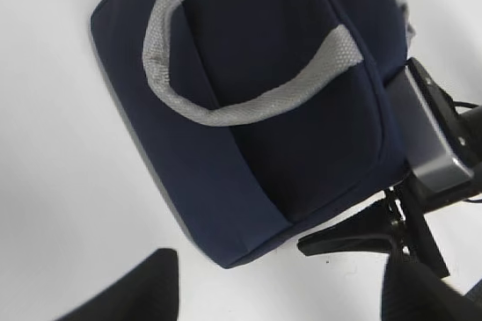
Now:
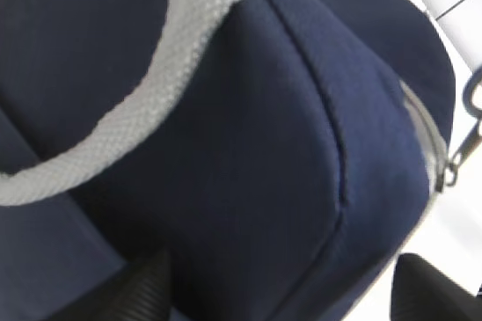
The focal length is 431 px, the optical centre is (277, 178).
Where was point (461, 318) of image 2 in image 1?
on the gripper
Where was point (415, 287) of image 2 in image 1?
on the gripper
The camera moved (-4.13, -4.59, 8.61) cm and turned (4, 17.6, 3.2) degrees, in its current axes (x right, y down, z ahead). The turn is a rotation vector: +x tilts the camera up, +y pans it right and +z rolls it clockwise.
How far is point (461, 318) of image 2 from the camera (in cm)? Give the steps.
In image 1: it moves with the camera, so can't triangulate
Estimated depth ≈ 8.7 cm
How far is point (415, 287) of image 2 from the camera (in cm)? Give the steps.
In image 1: it moves with the camera, so can't triangulate
Estimated depth ≈ 10.8 cm
